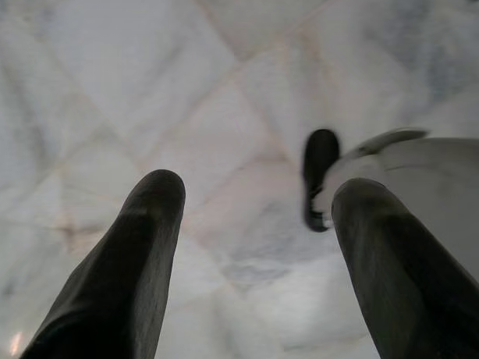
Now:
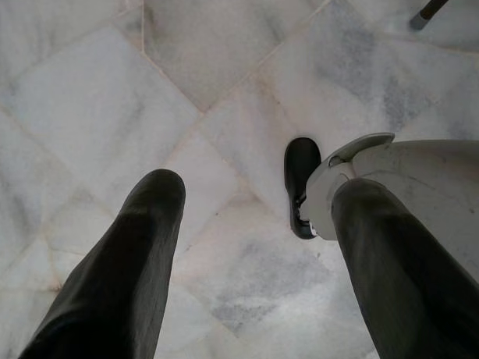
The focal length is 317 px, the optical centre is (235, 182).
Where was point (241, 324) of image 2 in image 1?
[250, 286]
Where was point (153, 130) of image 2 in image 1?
[187, 74]
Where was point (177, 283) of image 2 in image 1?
[190, 236]
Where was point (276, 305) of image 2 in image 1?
[289, 270]
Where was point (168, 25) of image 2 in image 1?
out of view
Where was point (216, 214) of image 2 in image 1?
[240, 168]
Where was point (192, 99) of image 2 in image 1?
[232, 46]
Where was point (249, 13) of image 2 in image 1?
out of view
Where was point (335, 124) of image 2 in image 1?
[376, 89]
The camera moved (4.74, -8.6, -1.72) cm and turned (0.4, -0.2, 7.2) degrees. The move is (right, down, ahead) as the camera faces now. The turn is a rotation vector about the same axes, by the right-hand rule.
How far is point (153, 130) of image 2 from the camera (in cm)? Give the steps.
Same point in image 1: (187, 74)
Lens distortion: small
With the camera's turn undone = (187, 74) rotated by (-0.4, 0.2, -7.2) degrees = (175, 83)
Shift in y = 83 − 130 = -47 px
Pixels from centre = 83 − 182 = -99 px
Depth = (focal length × move down − pixels from centre × move ahead) / shift = (317 × (-8.6) − (-99) × (-1.72)) / (-47) = (-2726.2 − 170.28) / (-47) = -2896.48 / (-47) = 61.6 cm
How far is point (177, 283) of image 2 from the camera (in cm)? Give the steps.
Same point in image 1: (190, 236)
Lens distortion: small
With the camera's turn undone = (190, 236) rotated by (-0.4, 0.2, -7.2) degrees = (198, 243)
Shift in y = 243 − 283 = -40 px
Pixels from centre = 243 − 182 = 61 px
Depth = (focal length × move down − pixels from centre × move ahead) / shift = (317 × (-8.6) − 61 × (-1.72)) / (-40) = (-2726.2 − (-104.92)) / (-40) = -2621.28 / (-40) = 65.5 cm
